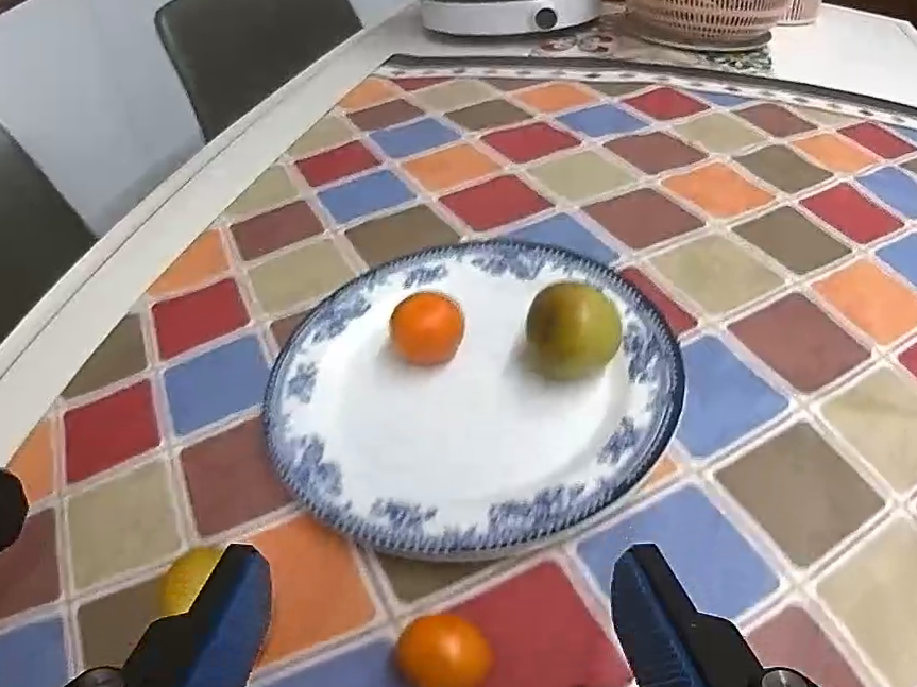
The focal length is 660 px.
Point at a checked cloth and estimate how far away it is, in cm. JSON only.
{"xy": [836, 487], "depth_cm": 26.7}
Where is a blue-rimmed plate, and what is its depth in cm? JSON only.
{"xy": [486, 509], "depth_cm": 28.2}
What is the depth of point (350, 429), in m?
0.331
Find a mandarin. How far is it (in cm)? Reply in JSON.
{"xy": [427, 328], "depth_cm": 33.9}
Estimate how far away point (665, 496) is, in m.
0.282
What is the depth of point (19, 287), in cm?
74.9
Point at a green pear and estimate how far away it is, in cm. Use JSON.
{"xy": [573, 330], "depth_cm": 30.8}
